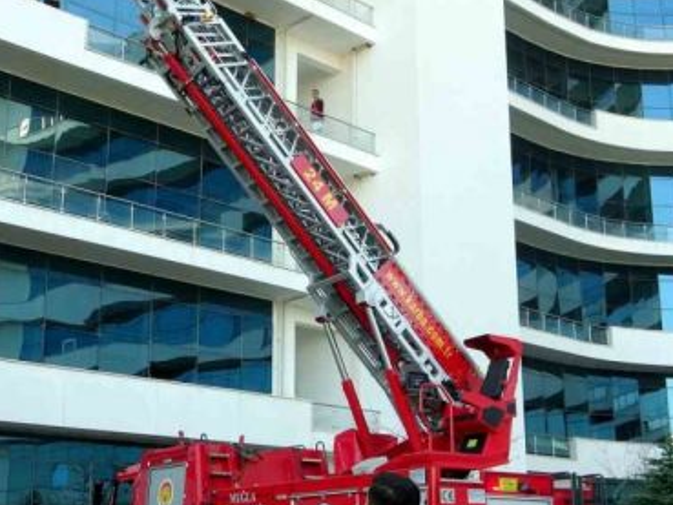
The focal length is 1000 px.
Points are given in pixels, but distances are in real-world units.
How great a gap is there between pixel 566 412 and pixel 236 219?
16.5 meters

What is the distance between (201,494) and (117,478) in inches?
119

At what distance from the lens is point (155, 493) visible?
16268 millimetres

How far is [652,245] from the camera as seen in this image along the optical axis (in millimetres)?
39505

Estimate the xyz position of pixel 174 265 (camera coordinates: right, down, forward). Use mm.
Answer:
(-4181, 329, 25492)

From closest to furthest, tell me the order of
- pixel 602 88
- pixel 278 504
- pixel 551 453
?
pixel 278 504, pixel 551 453, pixel 602 88

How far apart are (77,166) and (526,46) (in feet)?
65.3

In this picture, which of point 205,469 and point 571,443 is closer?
point 205,469

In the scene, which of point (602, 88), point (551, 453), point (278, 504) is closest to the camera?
point (278, 504)

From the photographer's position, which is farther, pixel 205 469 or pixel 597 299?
pixel 597 299

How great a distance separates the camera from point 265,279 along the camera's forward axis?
88.2 ft

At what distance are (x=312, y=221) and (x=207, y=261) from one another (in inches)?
470

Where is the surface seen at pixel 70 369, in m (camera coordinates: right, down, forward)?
(-6.27, 2.74, 23.07)

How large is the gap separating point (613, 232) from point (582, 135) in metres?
4.22

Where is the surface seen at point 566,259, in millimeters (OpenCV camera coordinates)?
(8776, 302, 38893)

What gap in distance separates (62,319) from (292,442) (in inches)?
273

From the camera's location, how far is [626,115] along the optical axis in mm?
41064

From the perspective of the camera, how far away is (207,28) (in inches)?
566

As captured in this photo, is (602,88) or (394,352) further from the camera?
(602,88)

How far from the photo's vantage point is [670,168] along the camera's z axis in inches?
1645

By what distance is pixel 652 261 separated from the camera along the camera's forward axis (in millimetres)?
40018

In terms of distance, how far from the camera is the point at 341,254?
14108 millimetres

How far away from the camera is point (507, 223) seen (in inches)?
1216
